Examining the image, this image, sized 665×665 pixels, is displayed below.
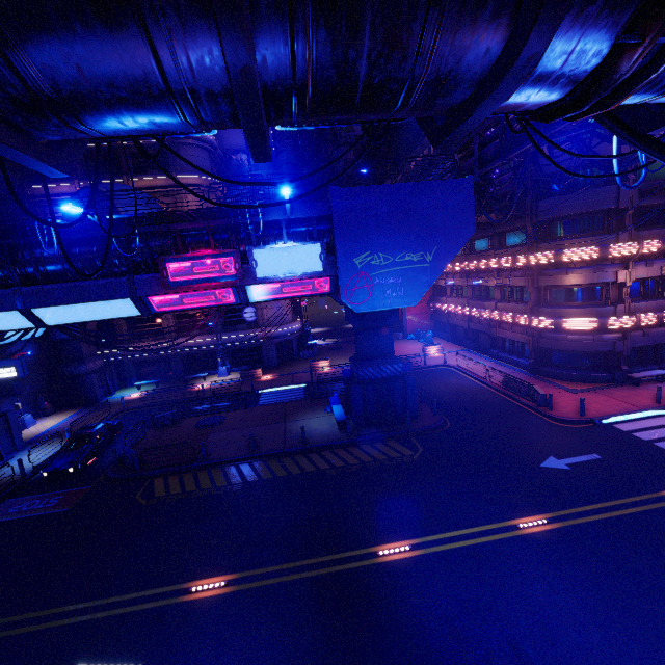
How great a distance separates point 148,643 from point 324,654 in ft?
16.4

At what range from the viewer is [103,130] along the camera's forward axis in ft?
7.34

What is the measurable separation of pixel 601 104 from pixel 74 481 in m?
24.6

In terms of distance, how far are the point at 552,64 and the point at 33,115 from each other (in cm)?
319

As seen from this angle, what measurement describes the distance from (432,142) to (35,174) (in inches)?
1891

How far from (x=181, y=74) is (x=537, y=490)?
55.4 ft

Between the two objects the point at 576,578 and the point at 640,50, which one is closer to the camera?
the point at 640,50

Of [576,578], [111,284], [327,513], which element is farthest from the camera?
[111,284]

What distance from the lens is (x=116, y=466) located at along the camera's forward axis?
19016mm

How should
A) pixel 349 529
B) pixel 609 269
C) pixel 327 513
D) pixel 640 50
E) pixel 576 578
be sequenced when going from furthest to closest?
pixel 609 269 > pixel 327 513 > pixel 349 529 > pixel 576 578 > pixel 640 50

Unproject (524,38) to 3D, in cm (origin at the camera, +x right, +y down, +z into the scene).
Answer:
(98, -150, 170)

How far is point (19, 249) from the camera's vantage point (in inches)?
610

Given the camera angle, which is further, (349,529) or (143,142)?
(143,142)

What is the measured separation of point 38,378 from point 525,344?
4299cm

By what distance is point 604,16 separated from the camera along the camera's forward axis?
1.88 metres

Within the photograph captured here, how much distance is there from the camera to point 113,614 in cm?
1021

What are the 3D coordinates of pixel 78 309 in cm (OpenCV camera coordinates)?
(-1233, -113, 1614)

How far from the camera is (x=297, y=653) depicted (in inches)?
338

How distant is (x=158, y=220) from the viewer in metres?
14.7

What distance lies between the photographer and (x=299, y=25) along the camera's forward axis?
1.71 metres

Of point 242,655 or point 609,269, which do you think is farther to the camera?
point 609,269

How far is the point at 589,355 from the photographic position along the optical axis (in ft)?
78.0

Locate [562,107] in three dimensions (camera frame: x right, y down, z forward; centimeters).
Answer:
(175, -171, 253)
